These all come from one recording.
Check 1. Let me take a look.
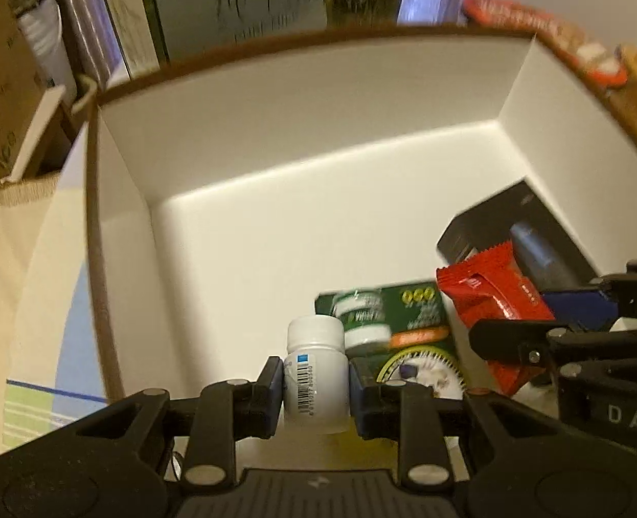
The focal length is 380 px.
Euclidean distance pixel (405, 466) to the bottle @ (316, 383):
3 in
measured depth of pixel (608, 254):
10 in
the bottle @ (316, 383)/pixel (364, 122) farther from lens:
Pixel (364, 122)
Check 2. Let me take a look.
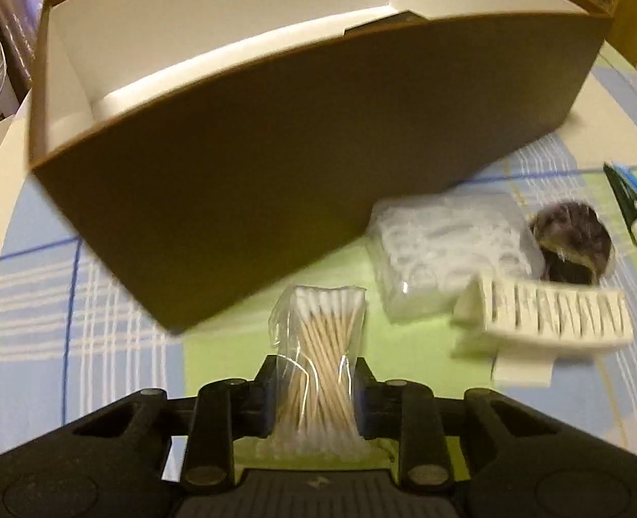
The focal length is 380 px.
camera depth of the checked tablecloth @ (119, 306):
7 in
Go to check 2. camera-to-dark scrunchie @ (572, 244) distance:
6 in
